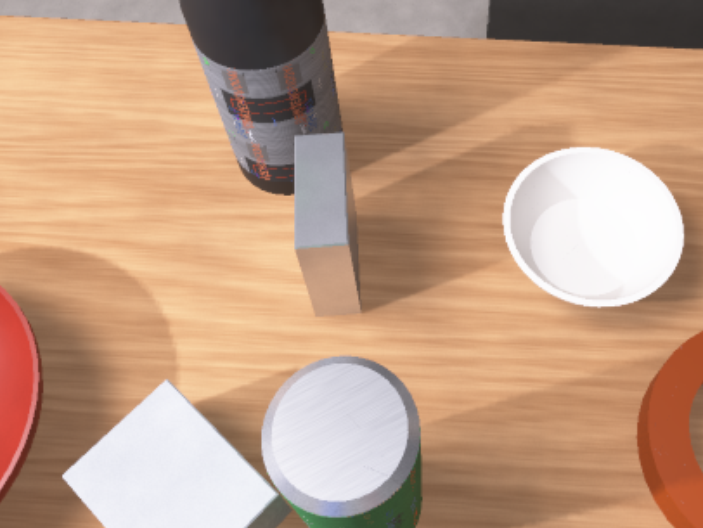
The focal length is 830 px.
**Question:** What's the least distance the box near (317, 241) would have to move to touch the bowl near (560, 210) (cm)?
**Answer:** 7.6

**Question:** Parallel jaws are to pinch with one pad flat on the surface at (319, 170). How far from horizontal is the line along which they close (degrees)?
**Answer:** 90

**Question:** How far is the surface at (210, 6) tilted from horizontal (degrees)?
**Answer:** 64

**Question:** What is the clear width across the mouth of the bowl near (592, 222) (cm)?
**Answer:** 8.6

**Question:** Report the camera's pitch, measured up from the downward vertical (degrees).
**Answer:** 25

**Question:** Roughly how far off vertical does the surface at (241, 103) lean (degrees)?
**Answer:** 0

